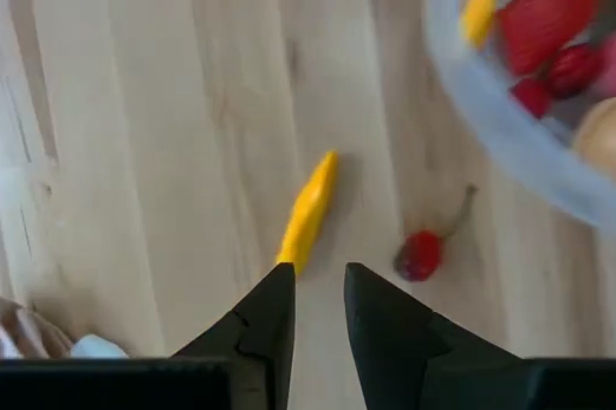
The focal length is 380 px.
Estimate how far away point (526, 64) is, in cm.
15.9
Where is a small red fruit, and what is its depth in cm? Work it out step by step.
Pixel: (576, 69)
Endpoints: (557, 54), (588, 85)
Size in pixels = sqrt((588 - 557)^2 + (85 - 54)^2) = 44 px
True size ≈ 1.7 cm
Depth = focal length * true size / size in pixels = 380 * 1.7 / 44 = 14.7 cm
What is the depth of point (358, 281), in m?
0.090
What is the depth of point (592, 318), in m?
0.182
